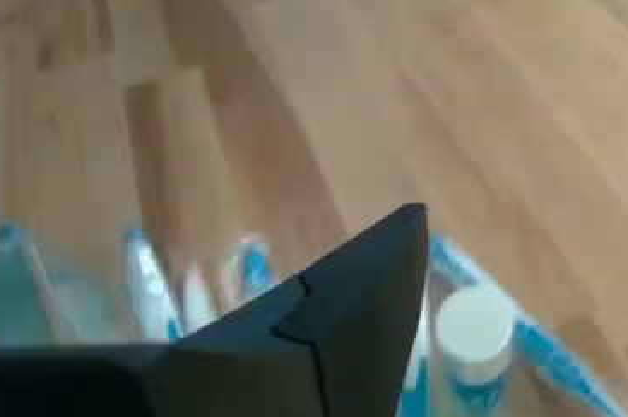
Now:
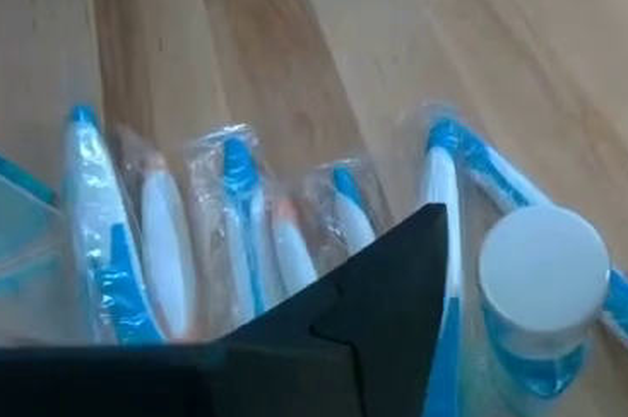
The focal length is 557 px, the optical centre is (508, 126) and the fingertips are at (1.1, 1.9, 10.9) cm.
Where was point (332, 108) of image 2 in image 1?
[327, 221]
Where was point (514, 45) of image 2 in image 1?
[465, 162]
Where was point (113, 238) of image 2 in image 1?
[169, 330]
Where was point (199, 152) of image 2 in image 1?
[225, 259]
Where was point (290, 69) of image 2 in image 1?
[293, 192]
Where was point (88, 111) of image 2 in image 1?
[139, 234]
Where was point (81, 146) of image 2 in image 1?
[139, 261]
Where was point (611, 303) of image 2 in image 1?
[539, 355]
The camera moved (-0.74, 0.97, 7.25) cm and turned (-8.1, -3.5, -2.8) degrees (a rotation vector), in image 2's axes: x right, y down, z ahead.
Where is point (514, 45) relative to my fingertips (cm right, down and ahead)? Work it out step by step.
Match in image 1: (465, 162)
Lens distortion: small
With the camera's turn undone = (465, 162) rotated by (8.1, 3.5, 2.8) degrees = (499, 82)
Disparity in y = 82 − 45 = 37 px
Pixels from centre = 82 − 126 = -44 px
Depth = (focal length × move down − pixels from centre × move ahead) / disparity = (557 × 0.97 − (-44) × 7.25) / 37 = (540.29 − (-319)) / 37 = 859.29 / 37 = 23.2 cm
Right of the camera = (x − centre x) × depth / focal length = (514 − 508) × 23.2 / 557 = 0.2 cm
Down from the camera = (y − centre y) × depth / focal length = (45 − 126) × 23.2 / 557 = -3.4 cm
Offset = (right, down, depth) − fingertips = (0.2, -3.4, 23.2) − (1.1, 1.9, 10.9) = (-0.9, -5.3, 12.3) cm
Would closing now pinch that exact spot? no
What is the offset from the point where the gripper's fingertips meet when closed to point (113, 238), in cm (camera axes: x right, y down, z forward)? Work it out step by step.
Match in image 1: (169, 330)
Lens distortion: small
With the camera's turn undone = (169, 330) rotated by (8.1, 3.5, 2.8) degrees = (219, 225)
Disparity in x = 219 − 113 = 106 px
Pixels from centre = 219 − 508 = -289 px
Depth = (focal length × move right − pixels from centre × move ahead) / disparity = (557 × (-0.74) − (-289) × 7.25) / 106 = (-412.18 − (-2095.25)) / 106 = 1683.07 / 106 = 15.9 cm
Right of the camera = (x − centre x) × depth / focal length = (113 − 508) × 15.9 / 557 = -11.3 cm
Down from the camera = (y − centre y) × depth / focal length = (238 − 126) × 15.9 / 557 = 3.2 cm
Offset = (right, down, depth) − fingertips = (-11.3, 3.2, 15.9) − (1.1, 1.9, 10.9) = (-12.4, 1.3, 5.0) cm
Would closing now pinch that exact spot? no
